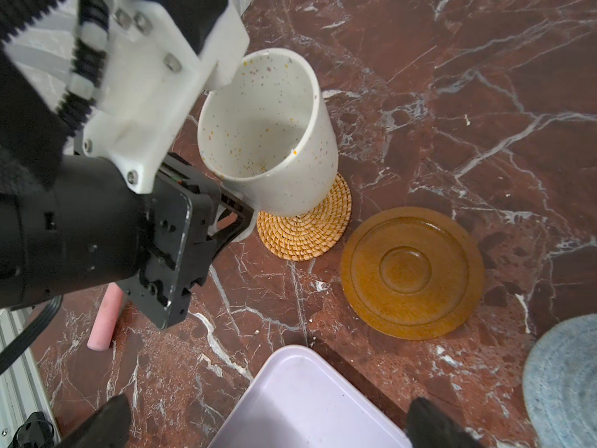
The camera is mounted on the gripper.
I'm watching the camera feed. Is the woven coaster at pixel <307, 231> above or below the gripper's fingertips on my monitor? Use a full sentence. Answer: The woven coaster at pixel <307, 231> appears above the gripper's fingertips in the image.
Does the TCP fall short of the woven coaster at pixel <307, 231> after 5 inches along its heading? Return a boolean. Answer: true
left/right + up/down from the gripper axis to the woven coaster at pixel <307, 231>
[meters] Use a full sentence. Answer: Move the gripper 0.049 meters to the right and 0.029 meters down.
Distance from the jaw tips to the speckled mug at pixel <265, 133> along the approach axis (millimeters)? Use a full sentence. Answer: The speckled mug at pixel <265, 133> lies ahead of the gripper tips, along the gripper axis, by 209 millimeters.
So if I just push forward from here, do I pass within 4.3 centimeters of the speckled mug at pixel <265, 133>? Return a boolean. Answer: false
